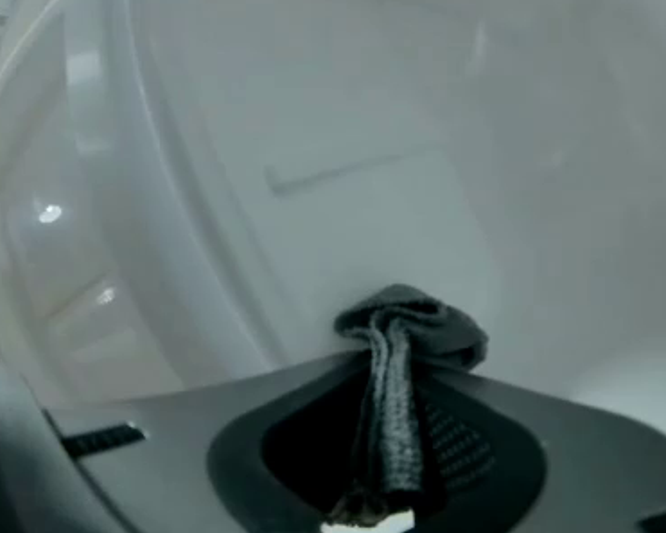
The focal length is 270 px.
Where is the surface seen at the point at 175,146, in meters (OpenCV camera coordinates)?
(-0.064, -0.045, 0.097)

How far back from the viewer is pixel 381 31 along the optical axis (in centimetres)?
14.0

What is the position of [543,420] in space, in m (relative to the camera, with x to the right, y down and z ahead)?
(0.048, 0.040, 0.051)

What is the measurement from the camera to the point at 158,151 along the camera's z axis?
0.092 m

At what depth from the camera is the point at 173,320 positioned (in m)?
0.110

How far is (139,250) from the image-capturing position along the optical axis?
3.95 inches

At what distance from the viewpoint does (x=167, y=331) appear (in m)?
0.113

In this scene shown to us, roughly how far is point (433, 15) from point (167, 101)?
0.171 metres

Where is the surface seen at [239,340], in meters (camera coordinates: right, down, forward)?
(-0.039, 0.031, 0.115)

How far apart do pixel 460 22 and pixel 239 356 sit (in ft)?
0.743

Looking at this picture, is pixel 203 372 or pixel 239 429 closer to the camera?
pixel 239 429

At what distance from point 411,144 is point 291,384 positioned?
0.466ft

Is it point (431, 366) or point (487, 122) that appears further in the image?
point (487, 122)

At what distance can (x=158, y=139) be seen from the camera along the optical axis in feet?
0.303

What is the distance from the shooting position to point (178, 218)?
9.9cm

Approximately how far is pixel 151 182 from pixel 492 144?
18.4 cm

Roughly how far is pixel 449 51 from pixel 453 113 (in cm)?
4.4

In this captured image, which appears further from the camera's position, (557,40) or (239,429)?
(557,40)

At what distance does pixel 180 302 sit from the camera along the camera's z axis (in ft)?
0.347

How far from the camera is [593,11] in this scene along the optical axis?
0.064 meters

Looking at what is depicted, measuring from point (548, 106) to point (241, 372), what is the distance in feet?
0.710
